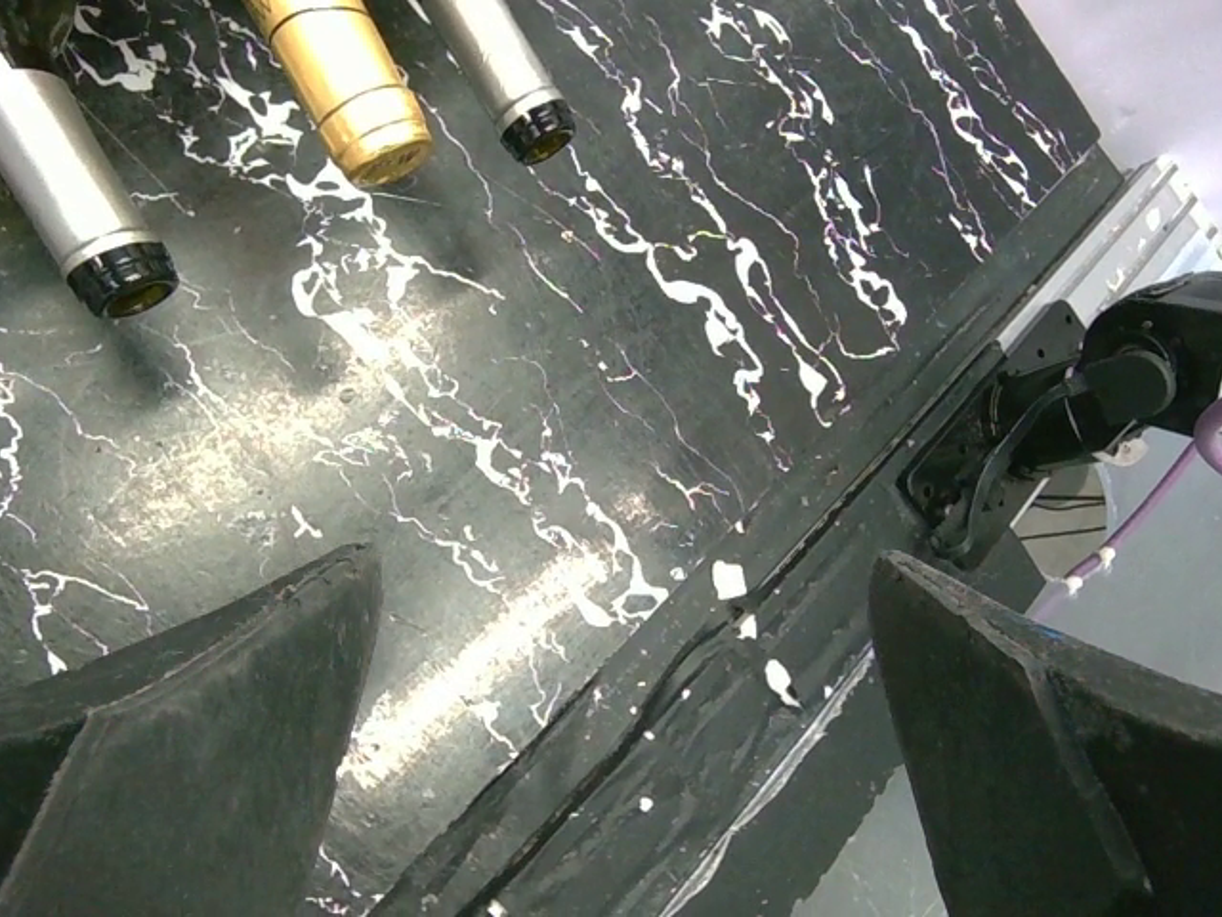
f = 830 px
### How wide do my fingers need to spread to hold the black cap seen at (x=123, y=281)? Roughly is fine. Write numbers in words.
Three centimetres.

